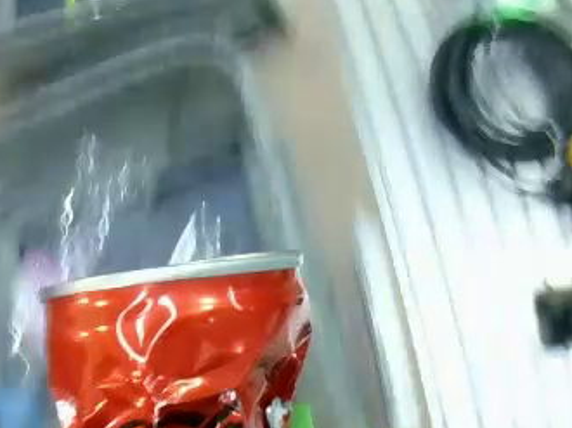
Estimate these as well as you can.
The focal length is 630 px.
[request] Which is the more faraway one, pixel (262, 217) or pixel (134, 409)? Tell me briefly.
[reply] Pixel (262, 217) is further.
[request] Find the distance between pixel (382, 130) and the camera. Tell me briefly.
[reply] 58.3 cm, roughly.
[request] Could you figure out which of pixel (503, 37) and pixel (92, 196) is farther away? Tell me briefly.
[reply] That's pixel (503, 37).
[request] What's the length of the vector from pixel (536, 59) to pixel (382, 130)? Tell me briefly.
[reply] The distance is about 17.6 cm.
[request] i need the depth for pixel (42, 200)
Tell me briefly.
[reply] Maybe 39.6 cm.
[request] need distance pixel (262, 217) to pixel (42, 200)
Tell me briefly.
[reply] That's roughly 14.7 cm.
